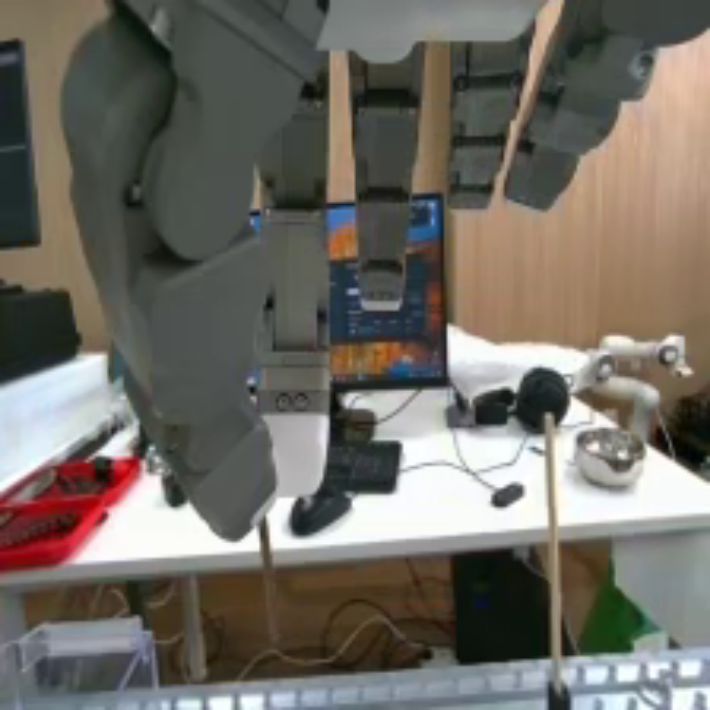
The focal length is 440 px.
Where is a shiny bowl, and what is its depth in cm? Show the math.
Position in the image: (603, 458)
Opposite edges: (610, 429), (610, 486)
Size in pixels = 486 - 429 = 57 px
True size ≈ 9.8 cm
Distance from the camera = focal length * true size / size in pixels = 440 * 9.8 / 57 = 75.6 cm
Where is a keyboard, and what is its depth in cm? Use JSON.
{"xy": [372, 467], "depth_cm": 80.9}
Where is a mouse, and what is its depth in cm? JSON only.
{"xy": [309, 515], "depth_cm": 65.8}
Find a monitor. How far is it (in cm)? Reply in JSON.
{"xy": [17, 191], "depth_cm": 89.5}
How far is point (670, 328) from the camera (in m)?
2.609
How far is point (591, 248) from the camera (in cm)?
245.2
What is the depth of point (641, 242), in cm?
253.1
